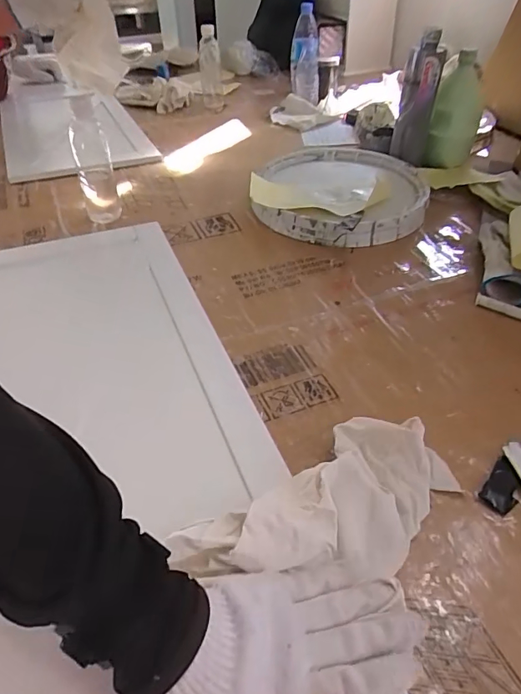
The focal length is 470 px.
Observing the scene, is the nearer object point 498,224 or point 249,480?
point 249,480

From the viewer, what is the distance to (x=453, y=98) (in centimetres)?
82.9

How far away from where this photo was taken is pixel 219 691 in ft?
0.856

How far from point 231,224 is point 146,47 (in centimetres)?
196.6

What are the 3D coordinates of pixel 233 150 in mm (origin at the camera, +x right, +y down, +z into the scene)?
(-56, -409, 980)

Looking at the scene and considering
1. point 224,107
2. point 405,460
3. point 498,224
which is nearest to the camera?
point 405,460

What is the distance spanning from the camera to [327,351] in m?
0.556

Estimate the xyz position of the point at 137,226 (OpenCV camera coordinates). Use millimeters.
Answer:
(-196, -192, 751)

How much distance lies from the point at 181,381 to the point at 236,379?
0.128 meters

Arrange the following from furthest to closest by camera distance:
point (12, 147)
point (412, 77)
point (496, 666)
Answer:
point (12, 147), point (412, 77), point (496, 666)

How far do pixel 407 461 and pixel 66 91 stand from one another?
149.5 cm

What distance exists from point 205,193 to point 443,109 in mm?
449

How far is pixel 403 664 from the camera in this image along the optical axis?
0.951ft

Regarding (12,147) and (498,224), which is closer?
(498,224)

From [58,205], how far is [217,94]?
652mm

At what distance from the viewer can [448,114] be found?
0.838 metres

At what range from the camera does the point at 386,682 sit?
0.281m

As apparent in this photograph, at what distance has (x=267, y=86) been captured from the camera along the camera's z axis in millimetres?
1310

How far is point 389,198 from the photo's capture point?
0.750m

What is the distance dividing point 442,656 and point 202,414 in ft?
1.163

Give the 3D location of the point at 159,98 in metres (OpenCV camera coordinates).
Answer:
(-0.257, -0.632, 1.196)

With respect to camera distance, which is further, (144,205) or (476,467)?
(144,205)

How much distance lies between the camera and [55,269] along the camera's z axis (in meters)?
0.695
